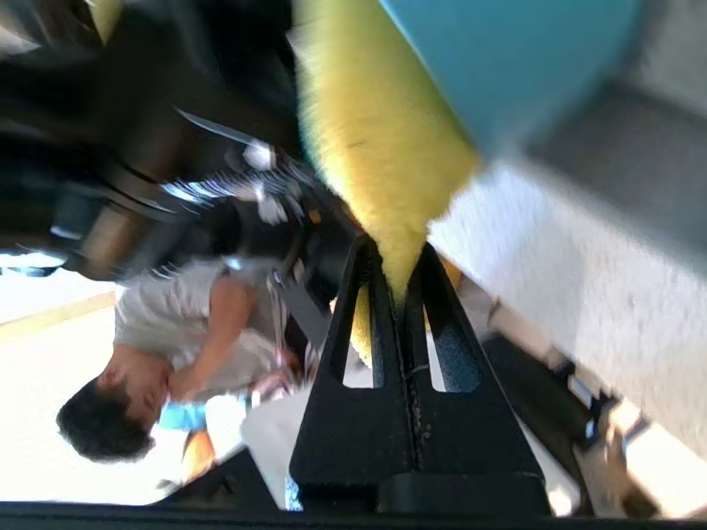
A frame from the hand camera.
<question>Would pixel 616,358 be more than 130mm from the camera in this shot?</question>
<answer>yes</answer>
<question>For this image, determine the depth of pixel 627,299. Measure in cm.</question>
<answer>Roughly 27.8cm.</answer>
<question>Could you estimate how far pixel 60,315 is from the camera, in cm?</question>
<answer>The camera is 339.8cm from pixel 60,315.</answer>
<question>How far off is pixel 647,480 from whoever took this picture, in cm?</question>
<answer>I'd estimate 99.8cm.</answer>
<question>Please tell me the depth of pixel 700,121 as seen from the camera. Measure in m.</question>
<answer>The depth is 0.388m.</answer>
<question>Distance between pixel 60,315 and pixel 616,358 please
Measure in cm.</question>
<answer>Somewhere around 386.9cm.</answer>
